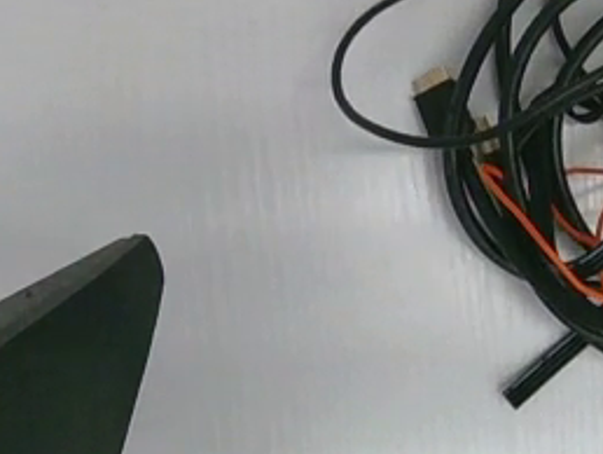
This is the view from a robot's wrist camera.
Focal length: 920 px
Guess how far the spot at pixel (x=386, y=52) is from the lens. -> 309 millimeters
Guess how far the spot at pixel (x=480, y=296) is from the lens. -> 308 millimeters
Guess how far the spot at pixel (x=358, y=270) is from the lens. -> 310 millimeters
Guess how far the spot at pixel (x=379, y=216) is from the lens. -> 309 millimeters
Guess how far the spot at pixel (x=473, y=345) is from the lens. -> 309 millimeters
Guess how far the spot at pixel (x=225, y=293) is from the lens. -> 311 millimeters
